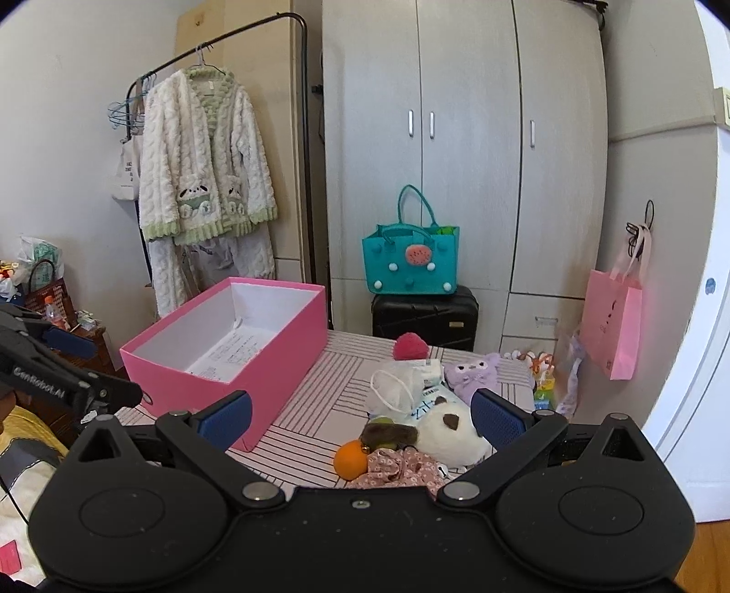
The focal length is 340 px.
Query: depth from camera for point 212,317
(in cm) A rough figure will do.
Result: 58 centimetres
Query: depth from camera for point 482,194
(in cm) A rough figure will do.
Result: 108 centimetres
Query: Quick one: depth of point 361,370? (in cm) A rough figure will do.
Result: 54 centimetres
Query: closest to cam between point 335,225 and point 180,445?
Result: point 180,445
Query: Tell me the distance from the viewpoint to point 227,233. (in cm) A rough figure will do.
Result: 118 centimetres
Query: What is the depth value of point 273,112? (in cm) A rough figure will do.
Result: 120 centimetres
